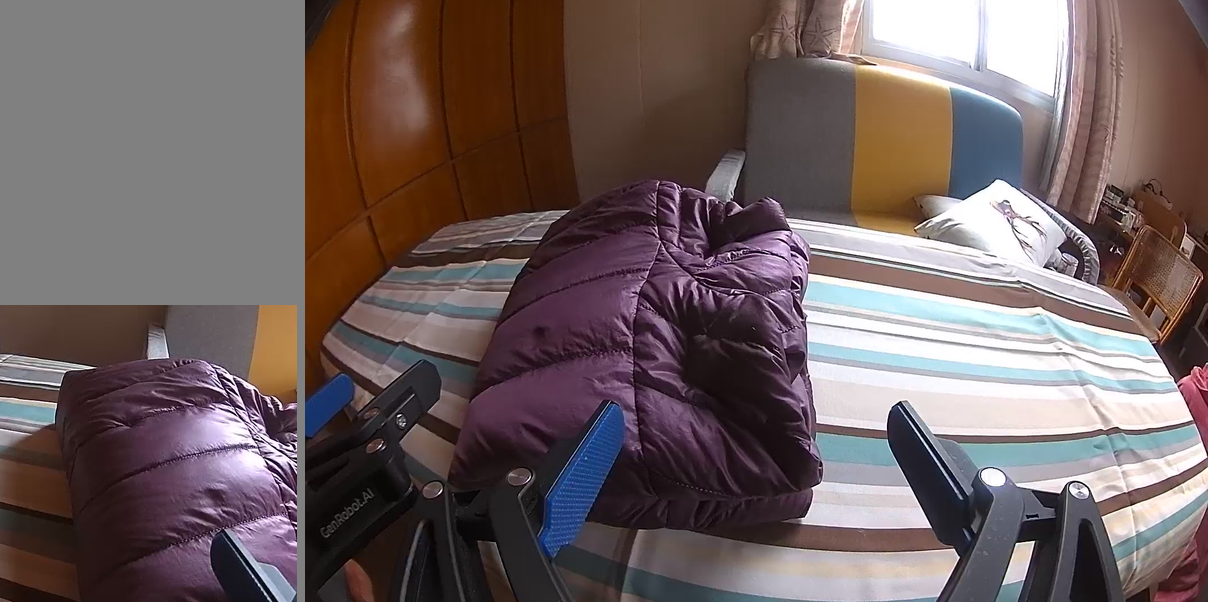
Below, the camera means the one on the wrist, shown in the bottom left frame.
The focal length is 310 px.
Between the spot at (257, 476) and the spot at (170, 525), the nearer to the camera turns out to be the spot at (170, 525).
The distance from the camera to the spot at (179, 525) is 170 millimeters.
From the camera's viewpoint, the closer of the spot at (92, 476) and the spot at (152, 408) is the spot at (92, 476).
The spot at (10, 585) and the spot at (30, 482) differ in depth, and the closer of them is the spot at (10, 585).
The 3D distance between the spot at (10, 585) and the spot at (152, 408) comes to 185 millimeters.
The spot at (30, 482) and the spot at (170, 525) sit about 190 millimeters from each other.
